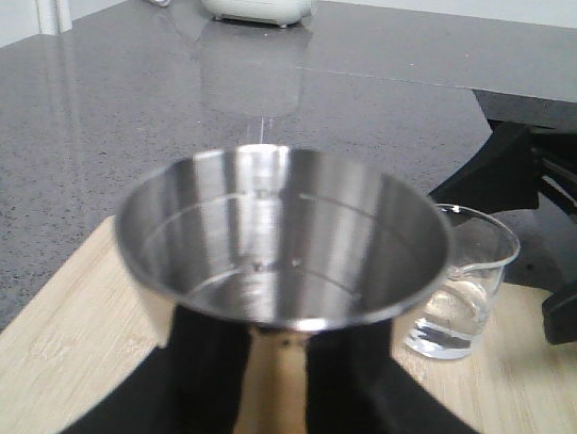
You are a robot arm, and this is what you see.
[request] What distance is the spot at column 476, row 227 from the camera at?
1: 0.066 metres 2: 0.260 metres 3: 0.131 metres
[reply] 2
[request] The spot at column 91, row 126 vs the spot at column 517, row 259, which is nearer the lens?
1: the spot at column 517, row 259 2: the spot at column 91, row 126
[reply] 1
[request] What margin of depth does the spot at column 301, row 11 have over the spot at column 377, row 192?
1: 0.412 metres 2: 0.578 metres 3: 0.810 metres
[reply] 3
[request] What's the 3D distance the spot at column 91, row 126 to the spot at column 567, row 178?
1: 1.043 metres 2: 0.247 metres 3: 0.646 metres 4: 0.400 metres
[reply] 4
[request] Please tell me the depth of the spot at column 528, row 373 as seen from the camera.
1: 0.565 metres 2: 0.258 metres
[reply] 2
[request] What's the depth to the spot at column 567, row 178?
1: 0.294 metres 2: 0.550 metres
[reply] 1
